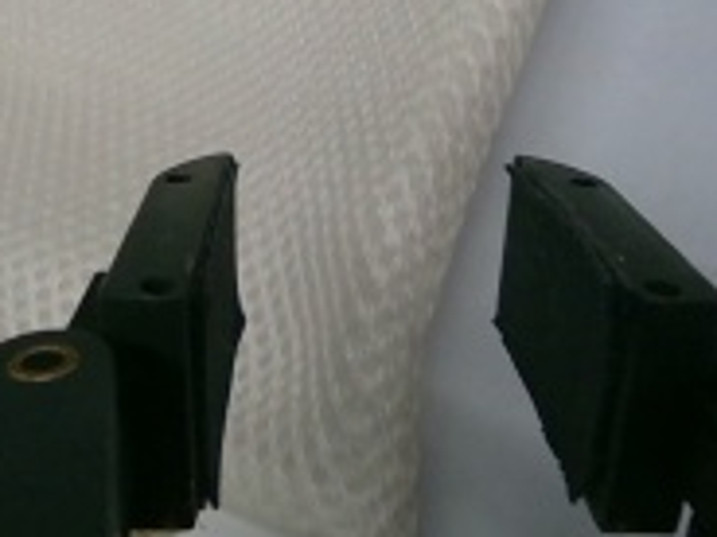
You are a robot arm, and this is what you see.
| the point at [103, 212] z distance from camera | 17 cm |
| the point at [442, 91] z distance from camera | 17 cm |
| the point at [122, 122] z distance from camera | 19 cm |
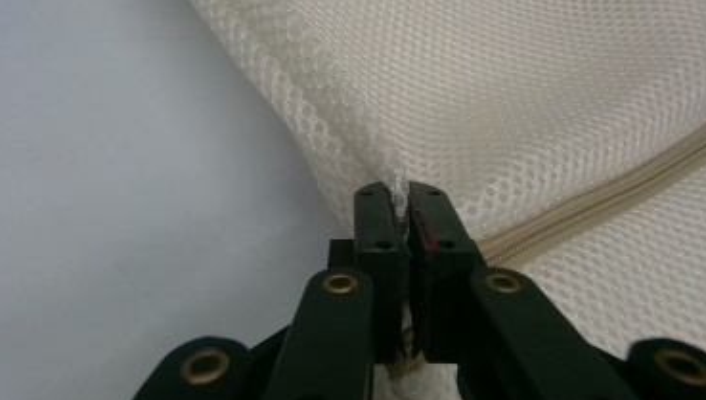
| the zipper near [618, 182] z distance from camera | 17 cm |
| the bag near [544, 88] z distance from camera | 19 cm |
| the white board near [94, 157] z distance from camera | 14 cm |
